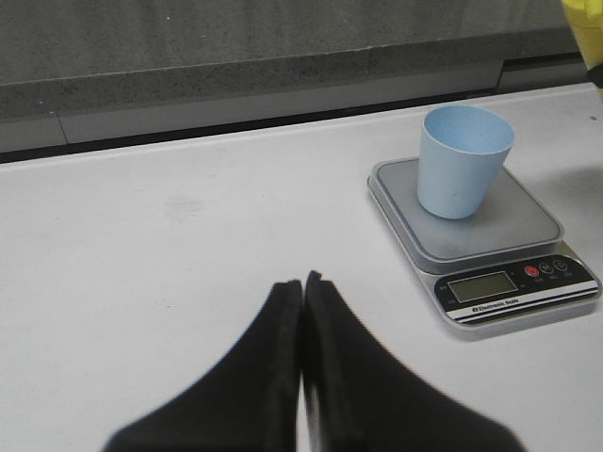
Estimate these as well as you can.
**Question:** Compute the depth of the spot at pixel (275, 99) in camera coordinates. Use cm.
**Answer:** Approximately 59.8 cm.

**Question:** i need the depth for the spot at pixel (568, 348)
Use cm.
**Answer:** 36.8 cm or so.

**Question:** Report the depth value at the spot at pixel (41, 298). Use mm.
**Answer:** About 397 mm.

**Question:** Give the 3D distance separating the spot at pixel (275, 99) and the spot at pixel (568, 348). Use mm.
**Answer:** Around 419 mm.

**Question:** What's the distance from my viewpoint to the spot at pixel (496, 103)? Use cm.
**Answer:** That's 66.6 cm.

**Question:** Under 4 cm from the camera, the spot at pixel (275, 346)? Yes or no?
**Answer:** no

